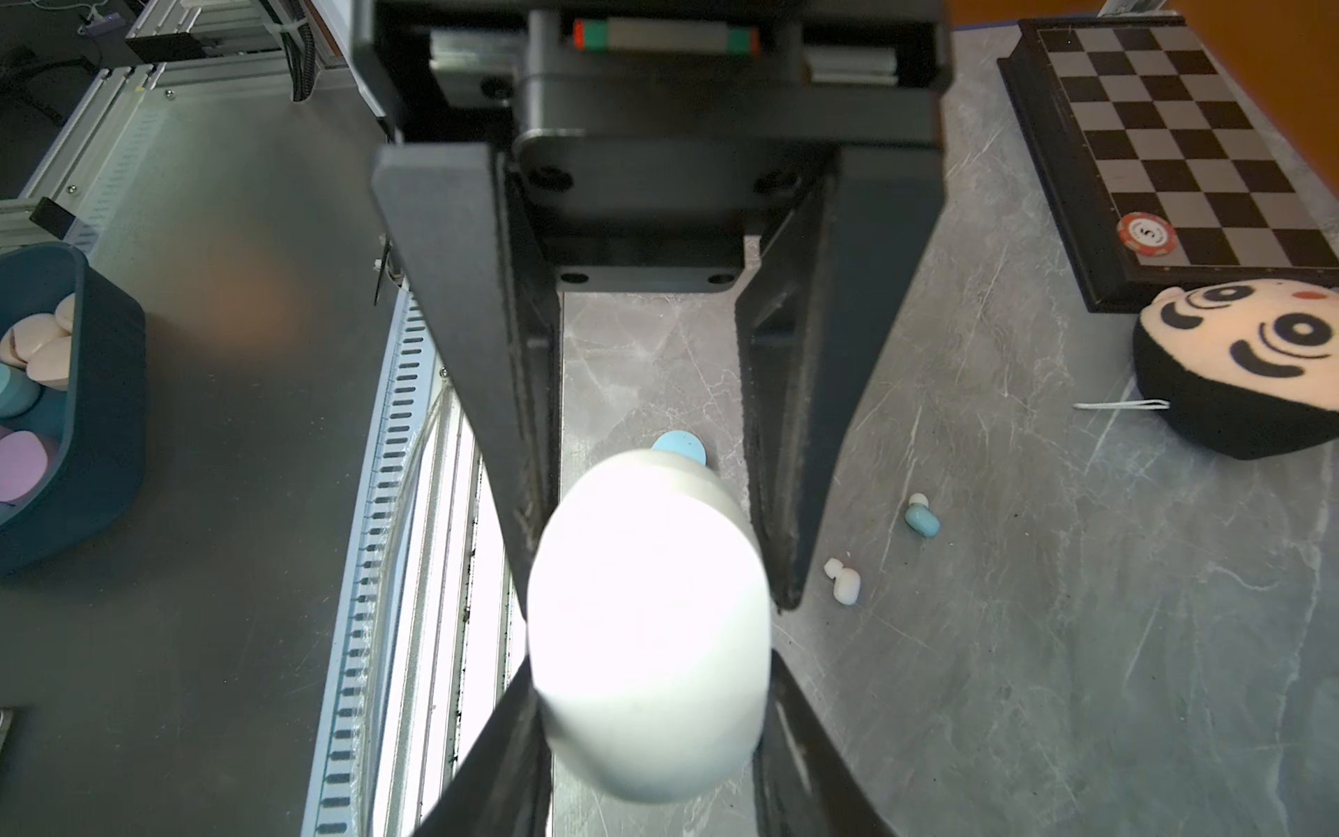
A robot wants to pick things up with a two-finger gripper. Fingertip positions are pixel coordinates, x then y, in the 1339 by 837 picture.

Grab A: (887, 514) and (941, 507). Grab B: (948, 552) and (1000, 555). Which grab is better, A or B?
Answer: A

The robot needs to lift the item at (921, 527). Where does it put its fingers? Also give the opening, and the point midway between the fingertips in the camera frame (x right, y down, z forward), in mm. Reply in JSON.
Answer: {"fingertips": [[887, 515], [944, 516]], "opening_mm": 38, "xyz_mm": [182, 73, 326]}

